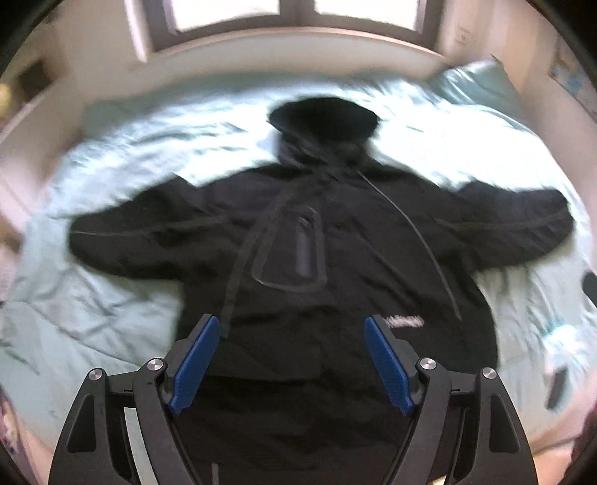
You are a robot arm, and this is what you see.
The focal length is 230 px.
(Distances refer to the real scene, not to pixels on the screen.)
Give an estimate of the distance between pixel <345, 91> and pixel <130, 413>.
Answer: Approximately 98.1 cm.
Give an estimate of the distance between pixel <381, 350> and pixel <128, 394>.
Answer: Approximately 10.3 cm.
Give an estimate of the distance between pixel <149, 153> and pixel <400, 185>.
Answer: Approximately 65.7 cm.
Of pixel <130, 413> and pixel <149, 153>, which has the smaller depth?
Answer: Pixel <130, 413>.
